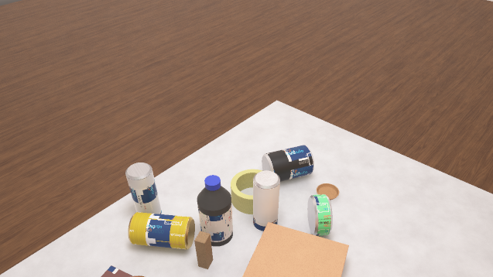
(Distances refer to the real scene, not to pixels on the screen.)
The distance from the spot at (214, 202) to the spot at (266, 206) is 4.4 inches.
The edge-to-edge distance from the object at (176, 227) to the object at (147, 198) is 0.4 inches.
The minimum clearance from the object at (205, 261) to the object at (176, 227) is 1.1 inches.
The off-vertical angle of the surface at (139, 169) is 90°.
